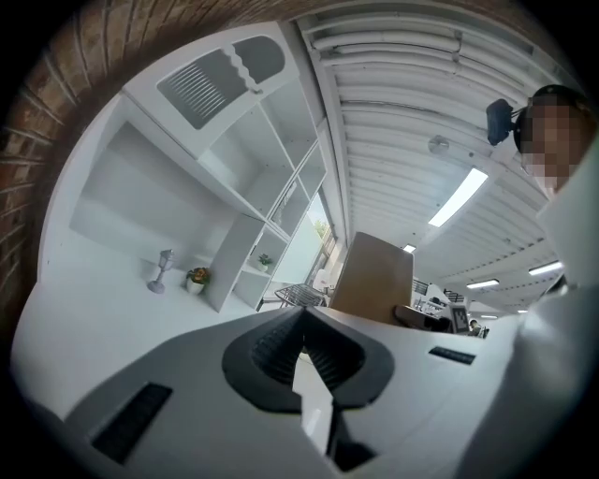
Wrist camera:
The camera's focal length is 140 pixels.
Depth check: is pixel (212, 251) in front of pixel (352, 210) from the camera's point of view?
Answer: yes
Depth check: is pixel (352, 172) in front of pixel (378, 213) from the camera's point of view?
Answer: yes
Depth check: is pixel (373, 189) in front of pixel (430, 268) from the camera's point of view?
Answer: yes
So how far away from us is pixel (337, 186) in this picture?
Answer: 2.42 m
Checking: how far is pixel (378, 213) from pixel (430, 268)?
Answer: 3.33 m
